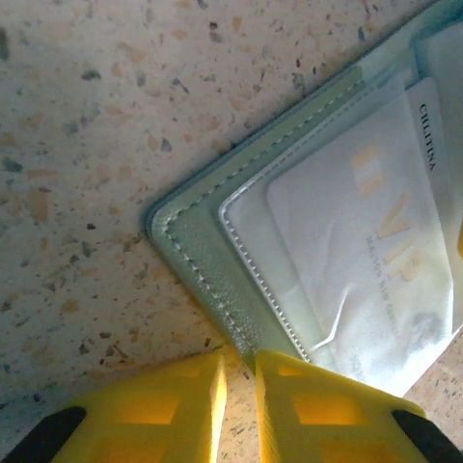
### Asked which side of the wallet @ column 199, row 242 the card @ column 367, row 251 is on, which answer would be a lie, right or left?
left

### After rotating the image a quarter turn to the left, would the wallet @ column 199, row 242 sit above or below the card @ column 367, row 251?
below

